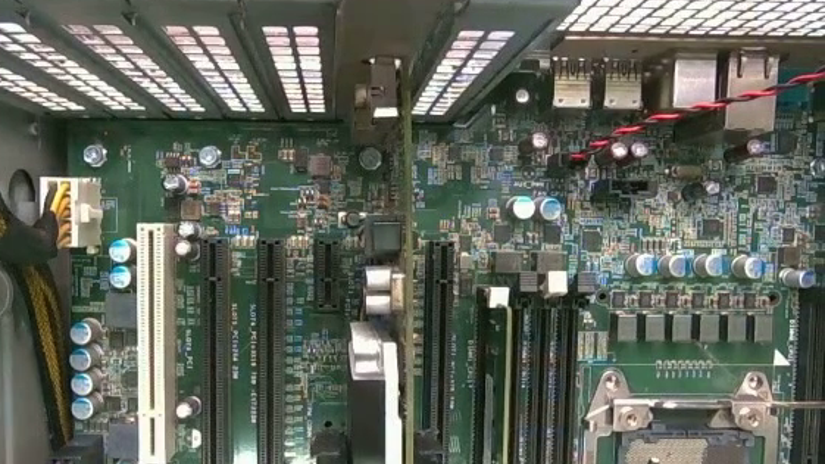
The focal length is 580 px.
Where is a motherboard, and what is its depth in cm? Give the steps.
Pixel: (605, 311)
Edges: (71, 290), (797, 335)
Size in pixels = sqrt((797 - 71)**2 + (335 - 290)**2) = 727 px
Real size ~ 27.6 cm
Depth = focal length * real size / size in pixels = 580 * 27.6 / 727 = 22.0 cm
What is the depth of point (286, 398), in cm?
21.7
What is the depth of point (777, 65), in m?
0.186
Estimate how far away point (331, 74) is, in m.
0.153
